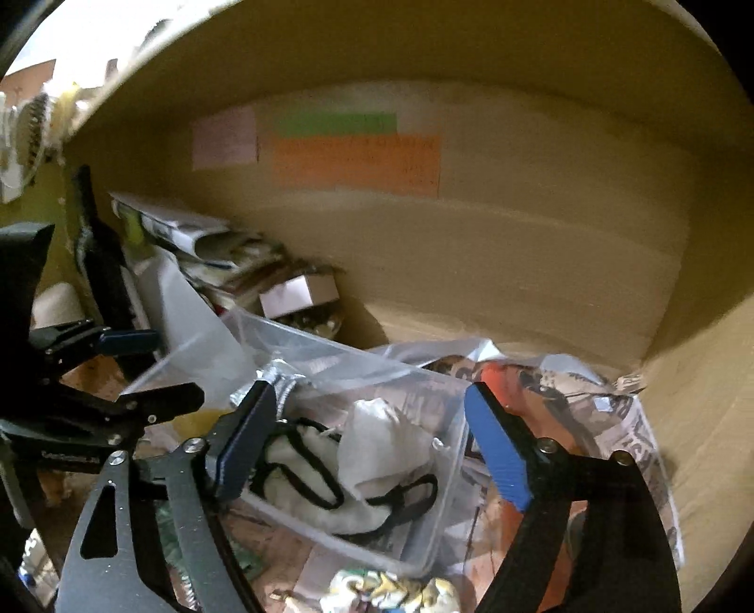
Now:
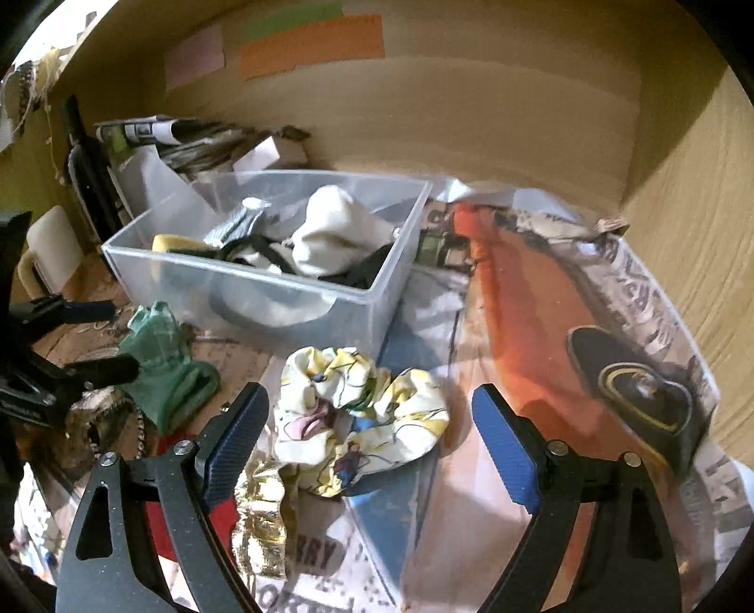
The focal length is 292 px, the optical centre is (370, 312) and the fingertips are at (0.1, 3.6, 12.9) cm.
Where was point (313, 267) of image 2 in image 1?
[359, 492]
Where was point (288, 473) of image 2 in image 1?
out of view
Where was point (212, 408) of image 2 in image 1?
[260, 584]
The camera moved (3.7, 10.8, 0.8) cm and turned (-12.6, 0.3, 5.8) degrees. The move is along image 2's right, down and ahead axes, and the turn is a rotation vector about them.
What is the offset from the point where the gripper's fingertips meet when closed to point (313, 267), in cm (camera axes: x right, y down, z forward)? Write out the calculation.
Match in image 1: (359, 492)
Lens distortion: too large to triangulate
Depth by eye: about 16.1 cm
Right of the camera = (x - centre x) * depth / focal length = (313 - 370) * 16.1 / 292 = -3.1 cm
Down from the camera = (y - centre y) * depth / focal length = (267 - 312) * 16.1 / 292 = -2.5 cm
Offset = (right, down, depth) - fingertips = (-3.1, -2.5, 16.1) - (0.1, 3.6, 12.9) = (-3.2, -6.1, 3.2) cm
Is that point where the fingertips would close? no
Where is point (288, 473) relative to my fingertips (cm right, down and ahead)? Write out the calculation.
Match in image 1: out of view, so can't triangulate
Depth by eye: about 11.8 cm
Right of the camera: about -3.9 cm
Down from the camera: about 7.6 cm
Offset = (right, down, depth) - fingertips = (-3.9, 7.6, 11.8) - (0.1, 3.6, 12.9) = (-4.0, 4.0, -1.1) cm
Is that point where the fingertips would close? no
